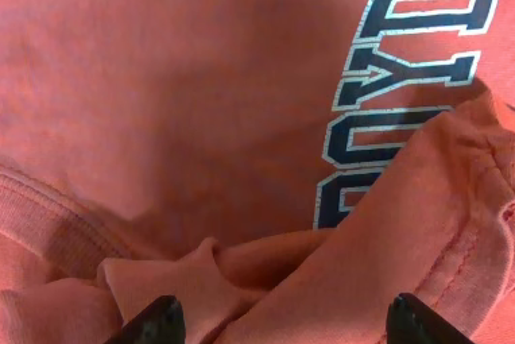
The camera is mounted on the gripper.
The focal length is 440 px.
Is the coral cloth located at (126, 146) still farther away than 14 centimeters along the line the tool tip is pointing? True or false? False.
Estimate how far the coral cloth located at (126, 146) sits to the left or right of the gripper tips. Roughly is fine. Left 5 centimeters.
